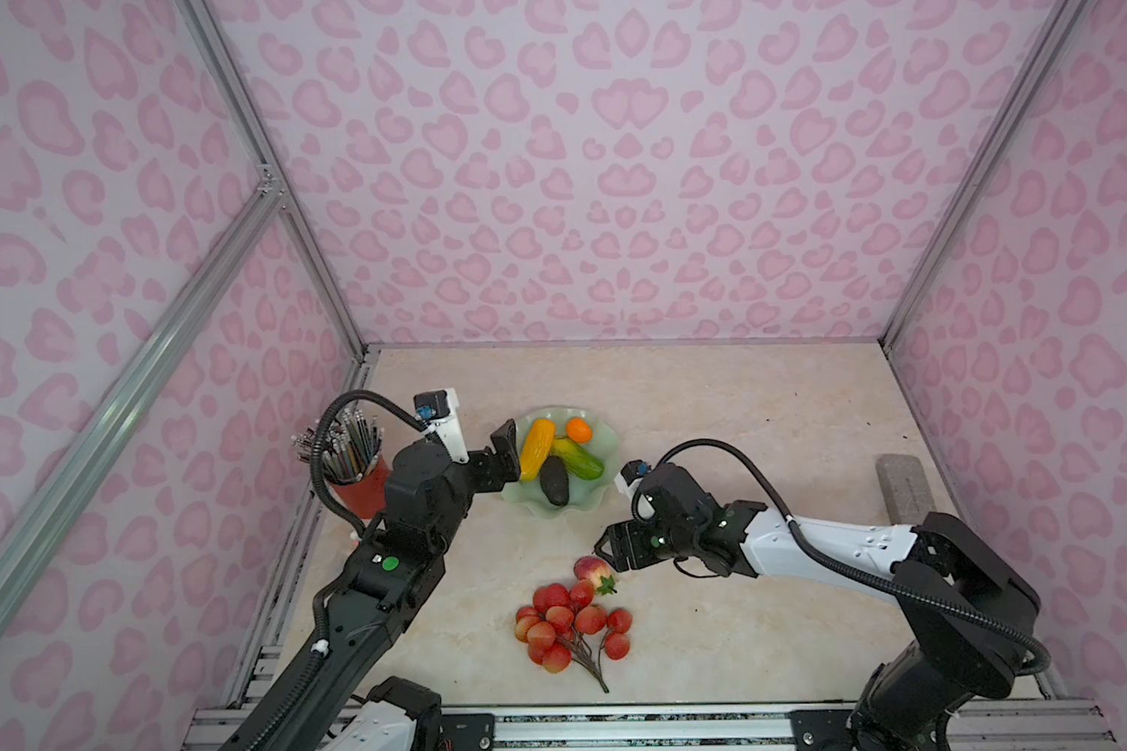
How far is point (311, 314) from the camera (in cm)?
110.3
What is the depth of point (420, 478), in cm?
54.4
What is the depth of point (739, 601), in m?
0.87
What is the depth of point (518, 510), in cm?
96.6
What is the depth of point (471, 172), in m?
0.97
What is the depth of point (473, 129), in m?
0.92
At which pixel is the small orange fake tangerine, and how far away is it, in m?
(579, 430), 1.009 m
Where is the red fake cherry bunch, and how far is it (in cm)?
(563, 626), 78.7 cm
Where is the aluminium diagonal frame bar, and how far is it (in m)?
(260, 205), 0.893 m
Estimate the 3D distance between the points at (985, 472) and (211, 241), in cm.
132.7
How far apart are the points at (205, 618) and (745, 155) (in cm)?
111.0
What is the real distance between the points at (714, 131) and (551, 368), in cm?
55.2
